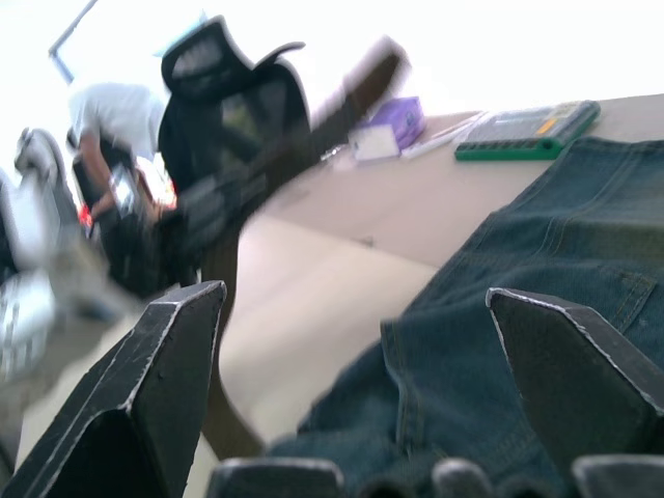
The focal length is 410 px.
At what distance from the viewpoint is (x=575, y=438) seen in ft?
0.240

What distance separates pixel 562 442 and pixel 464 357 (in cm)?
19.5

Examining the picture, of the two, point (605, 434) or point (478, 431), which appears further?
point (478, 431)

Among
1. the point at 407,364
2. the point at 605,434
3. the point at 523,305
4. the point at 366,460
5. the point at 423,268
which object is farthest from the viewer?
the point at 423,268

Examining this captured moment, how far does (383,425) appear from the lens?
0.761ft

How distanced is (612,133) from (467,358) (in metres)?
0.376

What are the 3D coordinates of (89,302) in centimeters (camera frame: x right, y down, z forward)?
(-14.2, 3.1, 23.1)

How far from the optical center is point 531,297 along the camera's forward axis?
0.293 ft

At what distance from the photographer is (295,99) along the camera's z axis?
0.943 m

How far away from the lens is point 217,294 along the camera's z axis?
101 mm

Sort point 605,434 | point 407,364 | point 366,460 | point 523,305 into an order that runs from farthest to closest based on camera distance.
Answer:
point 407,364 → point 366,460 → point 523,305 → point 605,434

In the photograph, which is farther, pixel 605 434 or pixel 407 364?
pixel 407 364

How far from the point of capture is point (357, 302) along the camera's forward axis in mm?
378

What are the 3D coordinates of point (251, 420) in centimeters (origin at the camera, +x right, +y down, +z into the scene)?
(-6.3, 12.7, 30.0)

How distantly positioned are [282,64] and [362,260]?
2.271ft

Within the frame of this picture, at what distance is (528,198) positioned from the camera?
0.411 meters

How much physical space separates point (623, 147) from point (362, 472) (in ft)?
1.370

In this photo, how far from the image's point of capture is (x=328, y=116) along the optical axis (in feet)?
0.783

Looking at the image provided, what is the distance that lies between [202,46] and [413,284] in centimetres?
92.3

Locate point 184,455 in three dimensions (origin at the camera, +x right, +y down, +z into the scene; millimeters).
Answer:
(-27, 37, 73)

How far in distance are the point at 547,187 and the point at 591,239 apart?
0.112m

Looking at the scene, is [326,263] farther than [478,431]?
Yes

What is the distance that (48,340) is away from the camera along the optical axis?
0.223m
